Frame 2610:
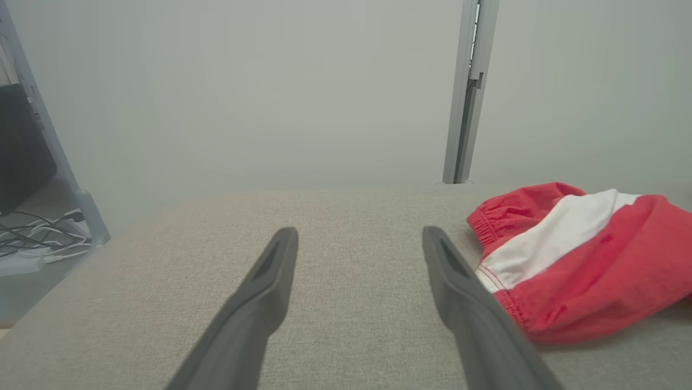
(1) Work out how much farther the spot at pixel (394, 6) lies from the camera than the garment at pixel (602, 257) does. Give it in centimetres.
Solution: 41.2
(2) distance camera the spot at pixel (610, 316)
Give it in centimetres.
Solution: 18.9
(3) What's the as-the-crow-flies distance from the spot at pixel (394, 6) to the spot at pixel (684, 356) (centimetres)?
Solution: 66.5
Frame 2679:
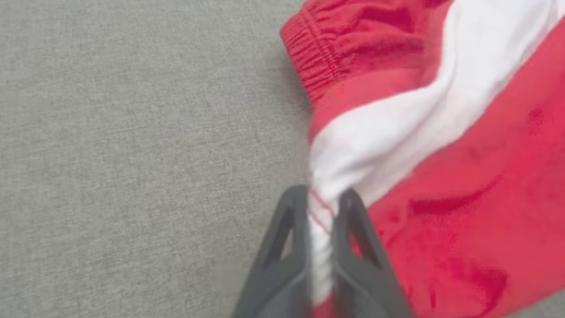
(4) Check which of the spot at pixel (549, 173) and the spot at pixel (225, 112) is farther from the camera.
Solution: spot at pixel (225, 112)
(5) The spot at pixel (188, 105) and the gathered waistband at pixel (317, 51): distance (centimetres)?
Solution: 6.4
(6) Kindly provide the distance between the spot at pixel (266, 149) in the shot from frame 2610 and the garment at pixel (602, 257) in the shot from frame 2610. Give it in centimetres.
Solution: 67.9
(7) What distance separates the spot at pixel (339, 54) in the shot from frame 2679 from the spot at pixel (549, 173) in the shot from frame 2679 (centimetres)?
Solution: 9.5
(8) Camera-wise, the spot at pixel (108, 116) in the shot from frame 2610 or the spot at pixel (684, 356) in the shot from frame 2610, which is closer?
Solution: spot at pixel (684, 356) in the shot from frame 2610
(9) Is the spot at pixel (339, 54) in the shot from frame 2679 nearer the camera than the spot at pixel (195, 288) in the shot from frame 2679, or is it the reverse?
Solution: spot at pixel (195, 288) in the shot from frame 2679
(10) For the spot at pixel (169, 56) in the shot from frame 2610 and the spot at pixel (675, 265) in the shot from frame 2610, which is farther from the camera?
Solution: spot at pixel (169, 56) in the shot from frame 2610
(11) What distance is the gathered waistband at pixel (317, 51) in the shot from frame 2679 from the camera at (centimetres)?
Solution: 19.5
